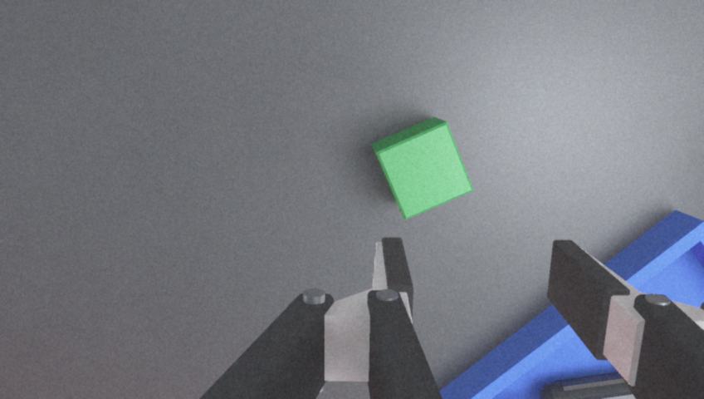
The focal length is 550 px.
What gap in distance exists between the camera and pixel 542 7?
11.16 inches

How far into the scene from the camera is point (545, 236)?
12.22 inches

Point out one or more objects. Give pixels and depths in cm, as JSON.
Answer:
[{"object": "tray", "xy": [557, 332], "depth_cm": 29.7}, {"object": "screwdriver", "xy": [588, 388], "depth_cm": 31.0}, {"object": "block", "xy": [422, 166], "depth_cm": 26.3}]

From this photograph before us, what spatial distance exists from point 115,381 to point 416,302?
0.183m

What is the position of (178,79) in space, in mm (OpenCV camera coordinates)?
(-91, -63, 286)

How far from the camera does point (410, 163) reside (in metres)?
0.262

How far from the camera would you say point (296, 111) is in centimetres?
29.1

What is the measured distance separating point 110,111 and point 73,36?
41 mm

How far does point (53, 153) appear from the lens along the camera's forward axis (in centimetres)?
29.2

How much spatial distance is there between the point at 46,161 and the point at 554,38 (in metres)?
0.279

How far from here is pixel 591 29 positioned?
28.7 centimetres

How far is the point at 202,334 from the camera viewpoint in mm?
317

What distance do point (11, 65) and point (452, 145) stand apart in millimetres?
229

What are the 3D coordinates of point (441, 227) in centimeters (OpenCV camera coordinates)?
(5.0, 1.6, 30.8)

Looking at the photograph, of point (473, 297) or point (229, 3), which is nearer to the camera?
point (229, 3)

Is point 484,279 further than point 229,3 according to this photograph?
Yes

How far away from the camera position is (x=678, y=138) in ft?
0.986
